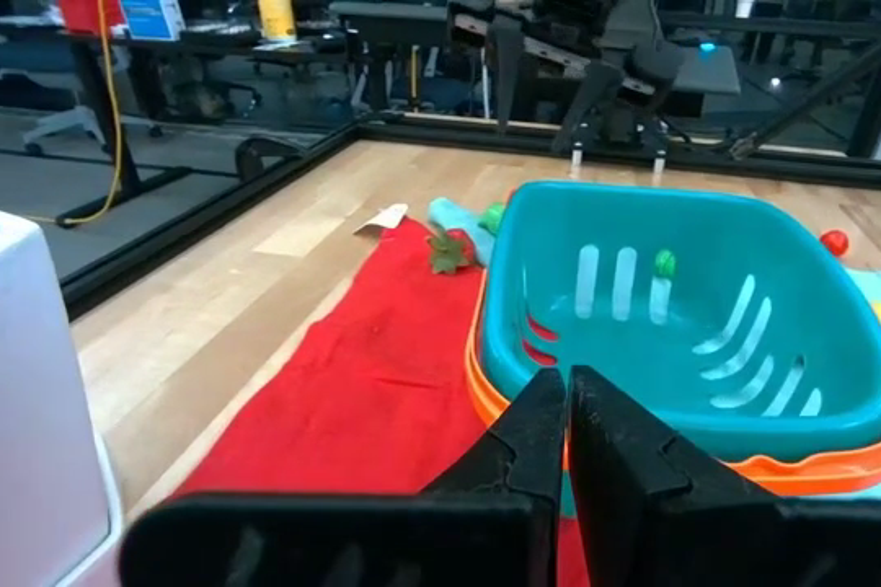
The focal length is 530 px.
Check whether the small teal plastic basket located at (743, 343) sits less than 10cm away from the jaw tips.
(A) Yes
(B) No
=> (B) No
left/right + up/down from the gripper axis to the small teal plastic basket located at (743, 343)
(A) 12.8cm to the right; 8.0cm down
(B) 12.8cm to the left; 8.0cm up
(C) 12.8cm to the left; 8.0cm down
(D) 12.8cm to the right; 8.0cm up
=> (A) 12.8cm to the right; 8.0cm down
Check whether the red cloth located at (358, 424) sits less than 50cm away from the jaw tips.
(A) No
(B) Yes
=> (B) Yes
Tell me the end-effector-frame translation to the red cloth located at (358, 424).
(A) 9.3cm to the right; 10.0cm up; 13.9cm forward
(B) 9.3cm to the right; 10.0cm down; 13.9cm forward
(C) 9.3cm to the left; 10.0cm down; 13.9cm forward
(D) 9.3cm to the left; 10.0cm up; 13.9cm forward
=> (C) 9.3cm to the left; 10.0cm down; 13.9cm forward
